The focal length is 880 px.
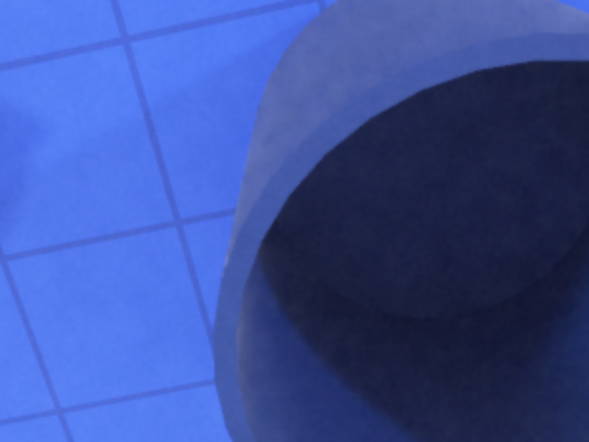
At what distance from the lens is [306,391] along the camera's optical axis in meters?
0.150

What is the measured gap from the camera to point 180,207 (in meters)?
0.202

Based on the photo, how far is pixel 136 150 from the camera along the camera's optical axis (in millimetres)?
197

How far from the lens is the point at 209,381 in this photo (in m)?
0.218

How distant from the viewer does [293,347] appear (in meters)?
0.159

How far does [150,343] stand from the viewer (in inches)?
8.43

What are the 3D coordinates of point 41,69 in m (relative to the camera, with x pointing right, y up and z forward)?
(-0.055, 0.032, 0.191)

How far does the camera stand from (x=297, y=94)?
0.428 ft

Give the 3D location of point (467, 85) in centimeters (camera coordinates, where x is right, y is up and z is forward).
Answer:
(3.7, 2.9, 18.7)

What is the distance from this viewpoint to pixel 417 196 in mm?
196
